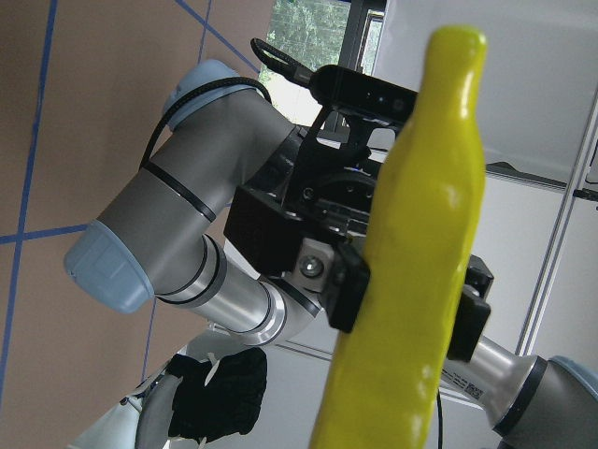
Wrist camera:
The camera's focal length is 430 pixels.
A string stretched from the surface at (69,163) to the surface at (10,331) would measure 238 mm.
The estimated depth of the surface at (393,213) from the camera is 129 mm.
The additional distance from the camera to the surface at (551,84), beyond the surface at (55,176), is 1792 mm.
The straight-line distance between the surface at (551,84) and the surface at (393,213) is 2740 mm.
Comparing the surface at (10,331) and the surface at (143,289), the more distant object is the surface at (10,331).
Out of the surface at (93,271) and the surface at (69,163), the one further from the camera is the surface at (69,163).
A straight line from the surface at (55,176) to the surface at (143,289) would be 323 mm long.
